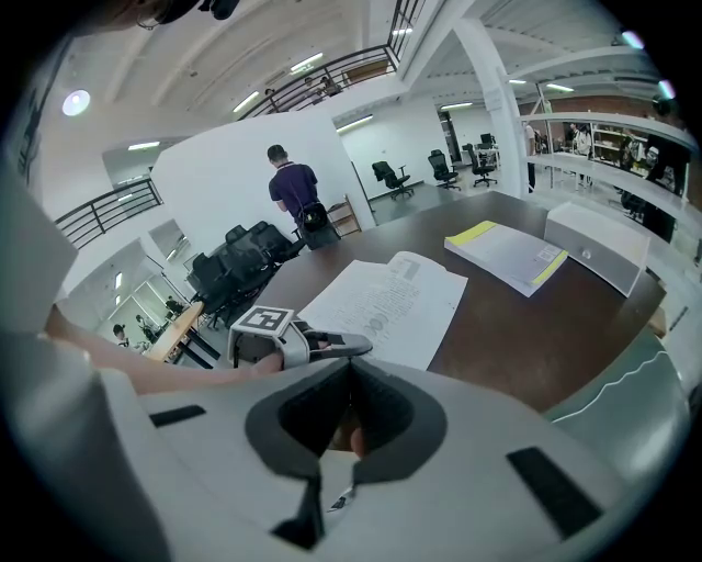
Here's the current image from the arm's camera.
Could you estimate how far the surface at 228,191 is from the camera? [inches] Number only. 90.7
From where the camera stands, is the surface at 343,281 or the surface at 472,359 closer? surface at 472,359
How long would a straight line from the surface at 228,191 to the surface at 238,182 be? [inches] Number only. 10.3
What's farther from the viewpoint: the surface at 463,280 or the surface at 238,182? surface at 238,182
